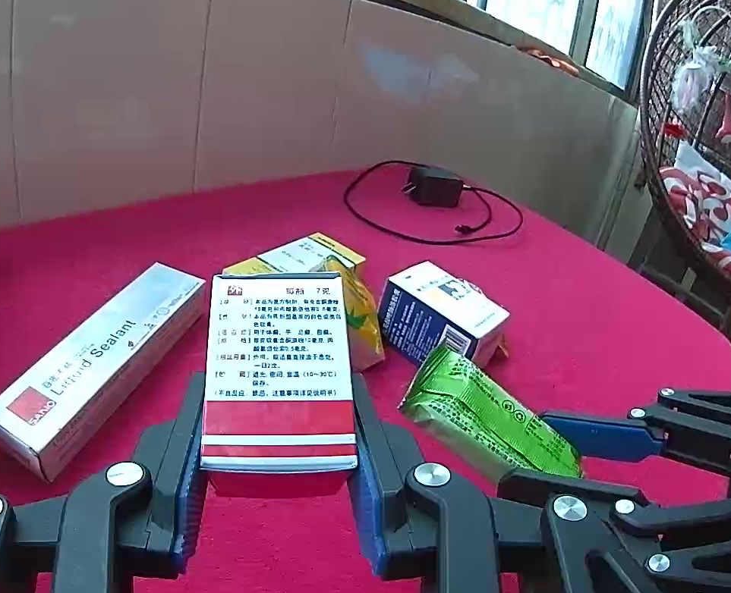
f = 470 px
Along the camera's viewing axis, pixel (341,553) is 0.206 m out.
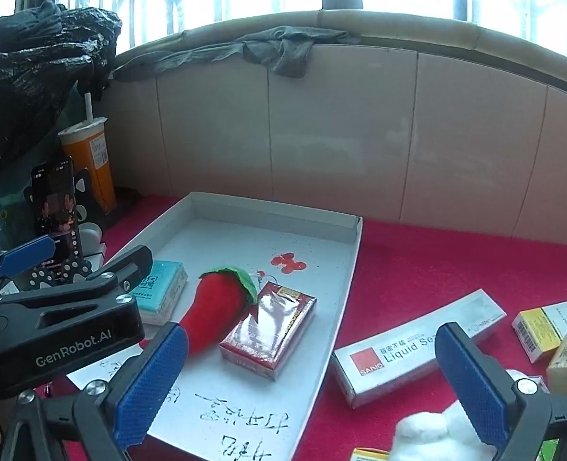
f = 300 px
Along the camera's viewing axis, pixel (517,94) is 0.269 m out.
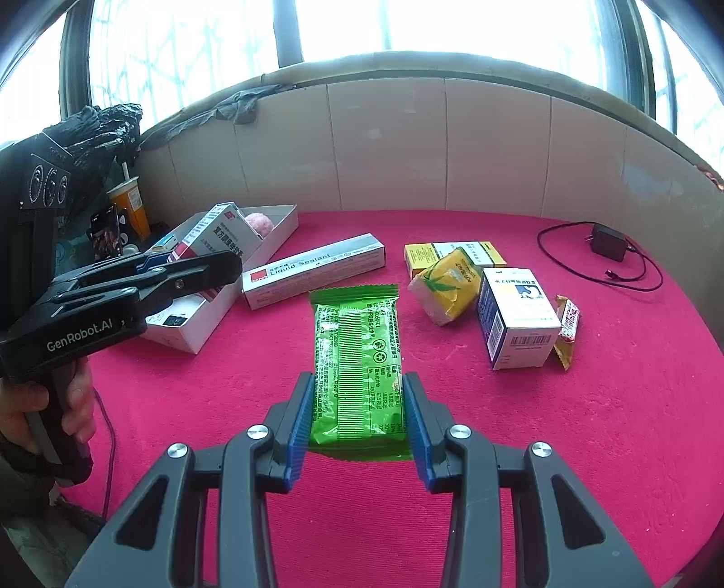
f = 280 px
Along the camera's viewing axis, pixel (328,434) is 0.105 m out.
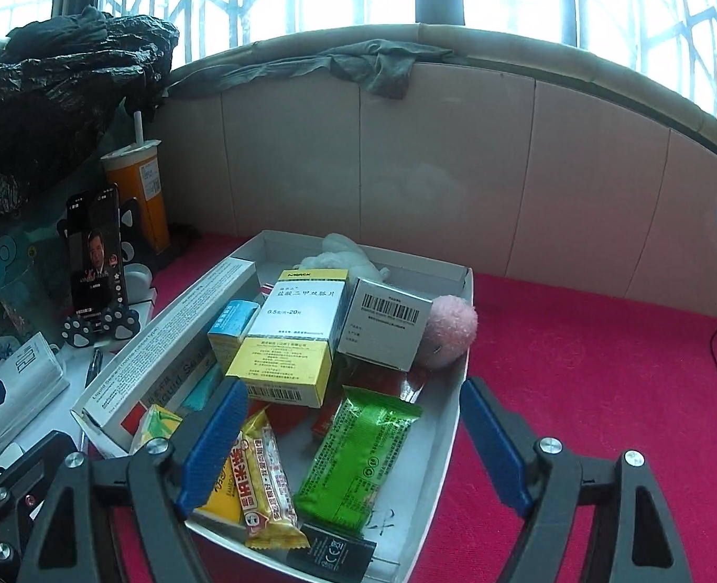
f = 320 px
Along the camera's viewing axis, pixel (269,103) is 0.351 m out.
